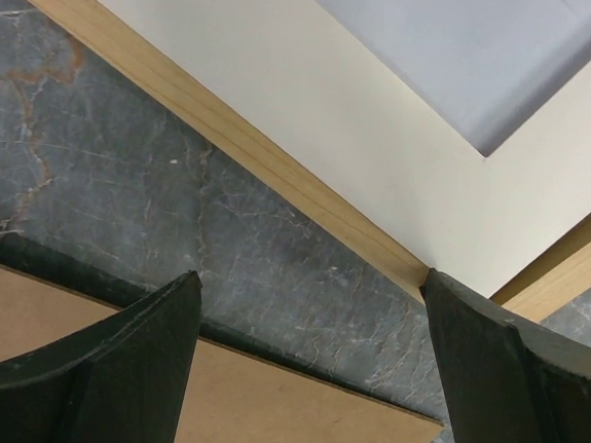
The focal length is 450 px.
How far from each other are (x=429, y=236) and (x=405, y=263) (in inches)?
0.48

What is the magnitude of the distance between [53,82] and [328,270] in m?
0.116

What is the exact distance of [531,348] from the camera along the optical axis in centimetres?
8.1

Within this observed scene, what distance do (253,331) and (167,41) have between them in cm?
11.8

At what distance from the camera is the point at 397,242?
0.150 m

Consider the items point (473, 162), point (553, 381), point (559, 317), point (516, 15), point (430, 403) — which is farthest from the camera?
point (430, 403)

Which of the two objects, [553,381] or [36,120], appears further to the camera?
[36,120]

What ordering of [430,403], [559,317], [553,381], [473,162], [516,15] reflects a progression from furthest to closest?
[430,403] → [559,317] → [473,162] → [516,15] → [553,381]

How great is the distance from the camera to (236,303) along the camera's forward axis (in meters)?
0.186

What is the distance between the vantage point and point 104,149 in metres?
0.162

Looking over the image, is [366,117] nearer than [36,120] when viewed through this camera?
Yes

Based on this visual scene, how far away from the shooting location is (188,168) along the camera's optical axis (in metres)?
0.161

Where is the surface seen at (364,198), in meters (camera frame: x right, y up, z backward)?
(0.023, 0.007, -0.146)

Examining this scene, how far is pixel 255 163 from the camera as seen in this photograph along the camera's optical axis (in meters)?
0.141

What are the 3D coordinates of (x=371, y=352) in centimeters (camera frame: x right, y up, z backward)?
(3.3, -5.6, -18.8)

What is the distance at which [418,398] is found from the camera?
0.196 m

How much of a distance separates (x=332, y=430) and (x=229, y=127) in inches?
5.80

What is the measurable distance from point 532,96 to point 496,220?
0.136ft

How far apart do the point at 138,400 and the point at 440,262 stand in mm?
105

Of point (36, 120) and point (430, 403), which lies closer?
point (36, 120)

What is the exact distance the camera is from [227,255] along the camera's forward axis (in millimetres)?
175

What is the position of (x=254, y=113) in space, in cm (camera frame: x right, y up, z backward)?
(-1.2, 3.3, -13.6)

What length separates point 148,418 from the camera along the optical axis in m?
0.103
